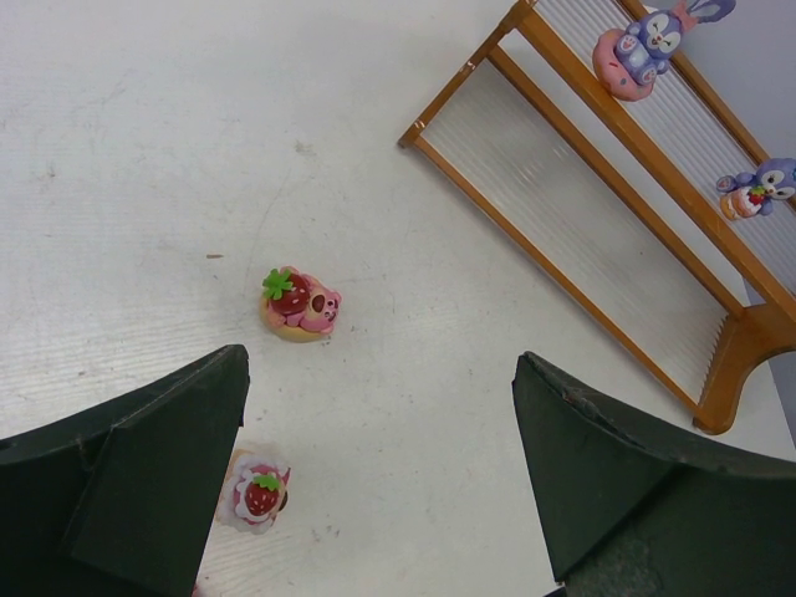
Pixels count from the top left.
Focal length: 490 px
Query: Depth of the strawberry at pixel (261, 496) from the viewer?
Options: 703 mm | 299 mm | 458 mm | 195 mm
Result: 299 mm
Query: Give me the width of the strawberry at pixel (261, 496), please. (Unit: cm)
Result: 2.0 cm.
